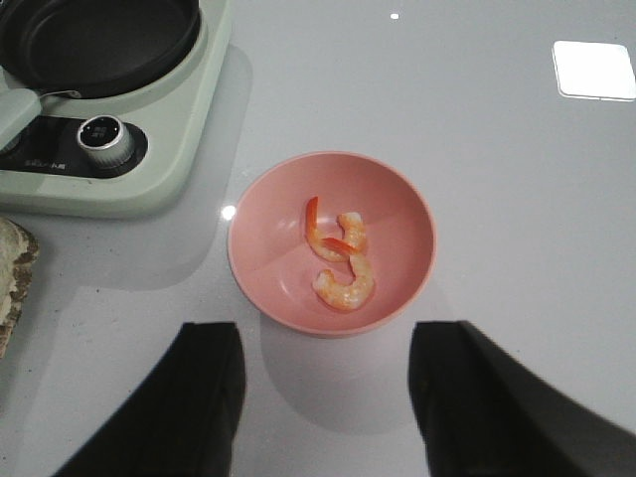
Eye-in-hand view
1. I need to know: is the spot at pixel (387, 374) nearer the camera than the spot at pixel (445, 419) is?
no
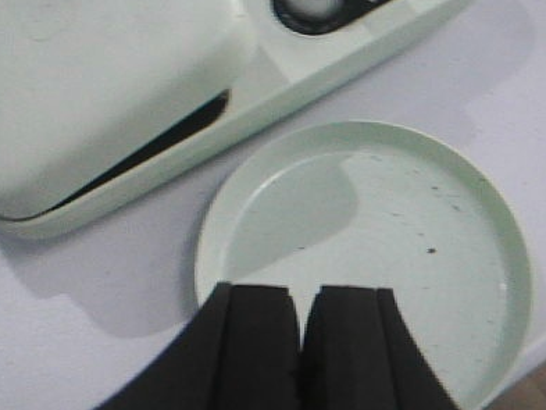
2. I need to know: is the spot at pixel (321, 92) nearer the camera than the spot at pixel (352, 357) is?
no
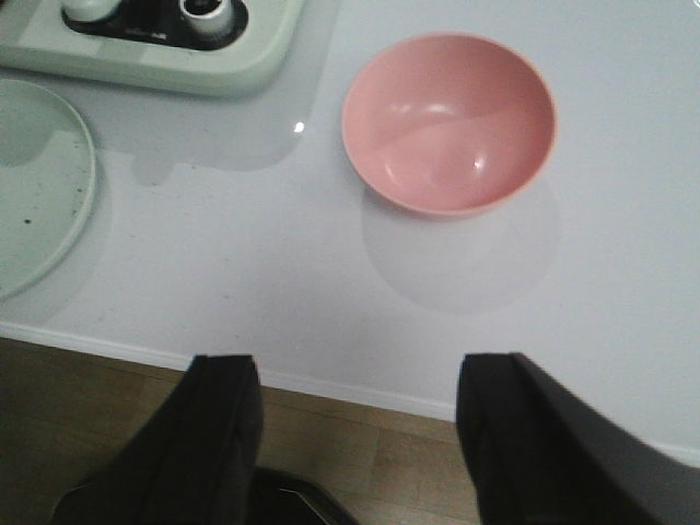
3. I need to know: is the spot at pixel (534, 422) nearer the camera than the spot at pixel (177, 330) is?
yes
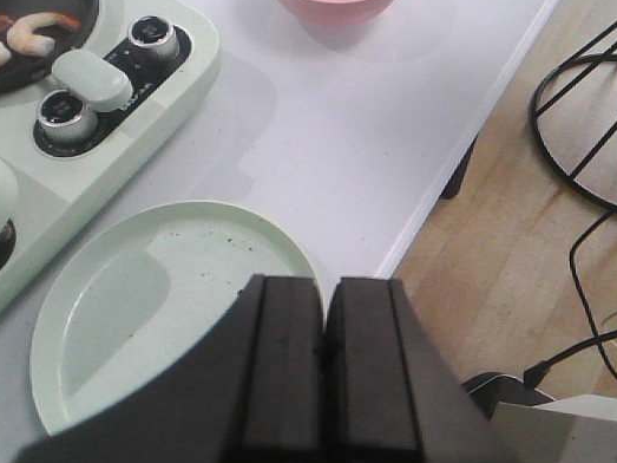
4. I need to know: is the spot at pixel (454, 248) nearer the camera than the spot at pixel (374, 191) is?
no
